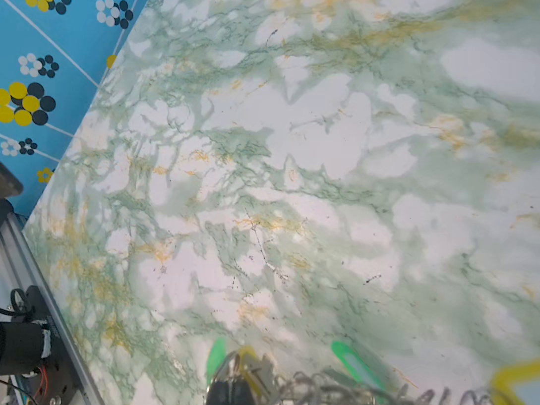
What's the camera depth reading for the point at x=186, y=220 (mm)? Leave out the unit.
383
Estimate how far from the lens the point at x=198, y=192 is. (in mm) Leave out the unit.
386
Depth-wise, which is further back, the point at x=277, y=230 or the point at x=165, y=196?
point at x=165, y=196
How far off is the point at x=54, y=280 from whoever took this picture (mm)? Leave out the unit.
473
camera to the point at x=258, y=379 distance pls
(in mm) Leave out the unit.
277
